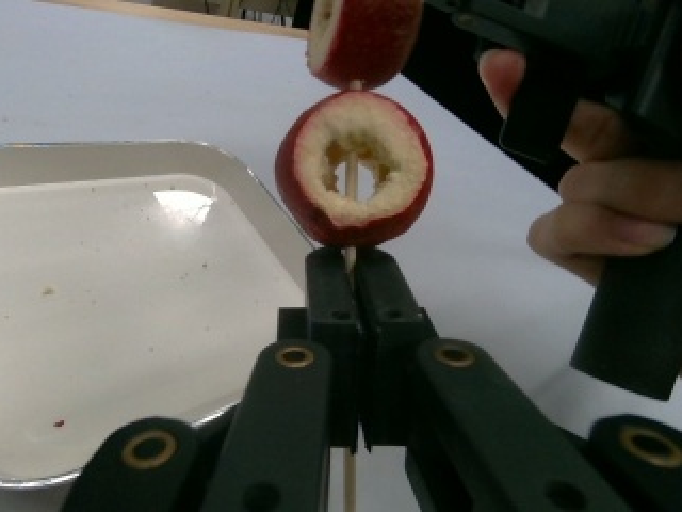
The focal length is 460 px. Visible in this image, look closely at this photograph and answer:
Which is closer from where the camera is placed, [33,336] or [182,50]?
[33,336]

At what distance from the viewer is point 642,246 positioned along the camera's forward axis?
0.137m

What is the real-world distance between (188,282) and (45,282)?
2.15 inches

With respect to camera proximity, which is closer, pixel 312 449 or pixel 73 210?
pixel 312 449

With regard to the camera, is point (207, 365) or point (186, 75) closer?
point (207, 365)

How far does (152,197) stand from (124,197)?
0.013m

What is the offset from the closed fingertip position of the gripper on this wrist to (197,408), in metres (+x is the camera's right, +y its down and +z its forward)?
(-0.048, 0.045, 0.042)

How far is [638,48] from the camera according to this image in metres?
0.136

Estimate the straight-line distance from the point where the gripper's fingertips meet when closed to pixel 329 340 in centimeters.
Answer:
3.7

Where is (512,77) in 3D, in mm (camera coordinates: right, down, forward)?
(56, -58, 157)

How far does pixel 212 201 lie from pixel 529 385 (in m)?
0.186

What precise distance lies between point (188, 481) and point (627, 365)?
131 mm

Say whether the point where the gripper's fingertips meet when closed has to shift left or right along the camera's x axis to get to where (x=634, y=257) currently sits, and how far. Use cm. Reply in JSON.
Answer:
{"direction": "right", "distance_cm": 8.6}

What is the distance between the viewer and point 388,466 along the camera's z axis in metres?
0.173

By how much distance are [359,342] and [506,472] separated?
0.034m

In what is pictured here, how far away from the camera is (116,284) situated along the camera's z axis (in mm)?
178

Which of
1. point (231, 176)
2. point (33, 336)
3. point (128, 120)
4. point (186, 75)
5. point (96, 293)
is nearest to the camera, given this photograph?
point (33, 336)

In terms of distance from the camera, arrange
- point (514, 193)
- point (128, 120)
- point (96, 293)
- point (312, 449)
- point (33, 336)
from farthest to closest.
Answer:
point (514, 193) → point (128, 120) → point (96, 293) → point (33, 336) → point (312, 449)

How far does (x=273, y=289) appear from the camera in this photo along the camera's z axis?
212 millimetres

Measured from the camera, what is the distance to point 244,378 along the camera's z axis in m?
0.172

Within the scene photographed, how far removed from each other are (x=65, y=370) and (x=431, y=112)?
0.450 m

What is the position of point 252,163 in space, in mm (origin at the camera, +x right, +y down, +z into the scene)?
(-57, -59, 290)

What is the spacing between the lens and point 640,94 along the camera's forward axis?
133mm

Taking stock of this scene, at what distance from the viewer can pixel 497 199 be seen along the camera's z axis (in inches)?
15.65

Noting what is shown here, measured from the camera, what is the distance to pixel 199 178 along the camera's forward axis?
251 mm

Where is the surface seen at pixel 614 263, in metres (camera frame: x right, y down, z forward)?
(0.081, 0.002, 0.146)

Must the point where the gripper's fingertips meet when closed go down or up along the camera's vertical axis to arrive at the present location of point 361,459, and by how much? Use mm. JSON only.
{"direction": "down", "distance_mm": 67}
